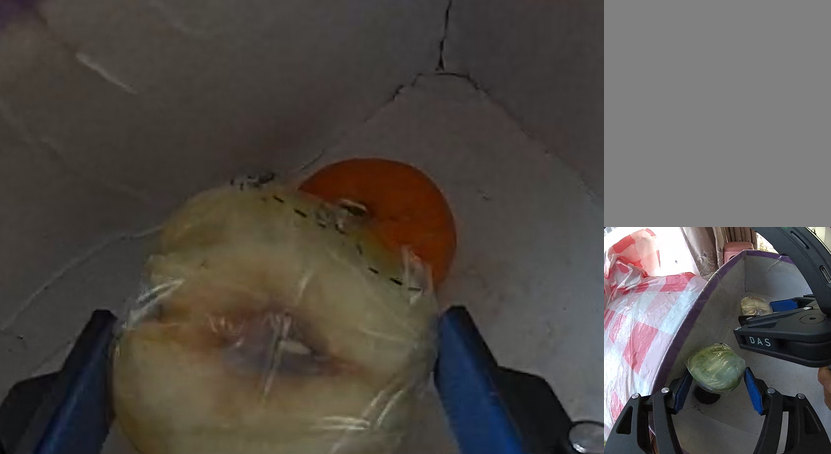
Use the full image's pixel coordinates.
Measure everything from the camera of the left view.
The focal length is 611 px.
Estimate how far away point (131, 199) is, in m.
0.148
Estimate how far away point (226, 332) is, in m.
0.108
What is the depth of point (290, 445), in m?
0.099
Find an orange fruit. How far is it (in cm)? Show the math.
Pixel: (399, 213)
Endpoints: (336, 162), (456, 249)
Apparent size = √((456 − 336)² + (249 − 162)²) = 148 px
Real size ≈ 3.6 cm
Distance = focal length × real size / apparent size = 611 × 3.6 / 148 = 14.9 cm
